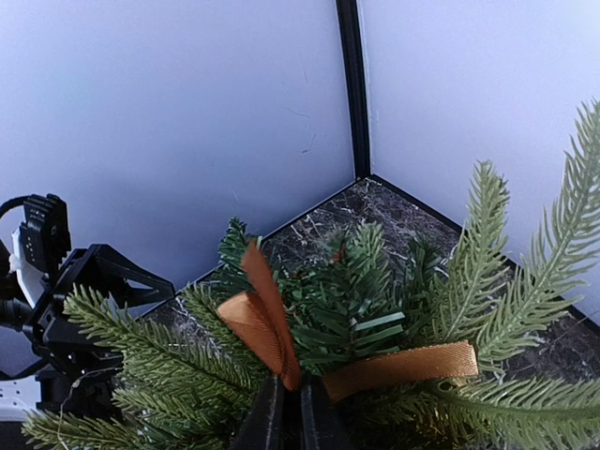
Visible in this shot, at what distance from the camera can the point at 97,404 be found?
1.216ft

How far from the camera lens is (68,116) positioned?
14.78 inches

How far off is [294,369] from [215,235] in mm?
589

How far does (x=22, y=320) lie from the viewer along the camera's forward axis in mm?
204

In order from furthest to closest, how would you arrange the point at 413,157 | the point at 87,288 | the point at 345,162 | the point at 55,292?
the point at 345,162, the point at 413,157, the point at 87,288, the point at 55,292

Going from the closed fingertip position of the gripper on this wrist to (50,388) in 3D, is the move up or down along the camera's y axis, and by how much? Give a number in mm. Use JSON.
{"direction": "down", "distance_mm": 176}

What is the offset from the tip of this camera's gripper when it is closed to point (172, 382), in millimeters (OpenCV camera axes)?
(-45, 7, 12)

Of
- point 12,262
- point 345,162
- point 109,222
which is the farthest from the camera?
point 345,162

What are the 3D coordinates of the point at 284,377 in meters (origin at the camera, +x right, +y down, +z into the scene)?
(-0.002, 0.042, 0.082)

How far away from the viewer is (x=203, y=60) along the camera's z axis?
45.7 centimetres

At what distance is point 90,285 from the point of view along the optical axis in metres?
0.233

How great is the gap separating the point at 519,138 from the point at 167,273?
689 mm

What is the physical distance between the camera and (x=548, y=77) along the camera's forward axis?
1.008ft

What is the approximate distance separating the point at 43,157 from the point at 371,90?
63.0cm

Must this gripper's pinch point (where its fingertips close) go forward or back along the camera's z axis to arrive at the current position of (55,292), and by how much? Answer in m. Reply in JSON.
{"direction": "forward", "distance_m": 0.107}

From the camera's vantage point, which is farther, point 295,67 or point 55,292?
point 295,67

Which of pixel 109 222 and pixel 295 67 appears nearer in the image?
pixel 109 222

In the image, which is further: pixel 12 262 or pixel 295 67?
pixel 295 67

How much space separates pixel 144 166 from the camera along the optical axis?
491 millimetres

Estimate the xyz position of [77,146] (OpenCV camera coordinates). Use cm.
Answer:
(-32.7, -12.0, 40.5)

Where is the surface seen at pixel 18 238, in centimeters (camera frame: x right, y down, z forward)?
(-18.8, 0.9, 16.5)

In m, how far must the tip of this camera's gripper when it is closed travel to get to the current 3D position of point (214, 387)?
0.035

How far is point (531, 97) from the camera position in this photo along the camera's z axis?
348 millimetres

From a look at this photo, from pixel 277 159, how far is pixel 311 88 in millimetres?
161

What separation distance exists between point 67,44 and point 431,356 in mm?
516

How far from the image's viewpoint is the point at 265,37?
1.618 feet

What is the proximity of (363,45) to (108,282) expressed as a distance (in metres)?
0.612
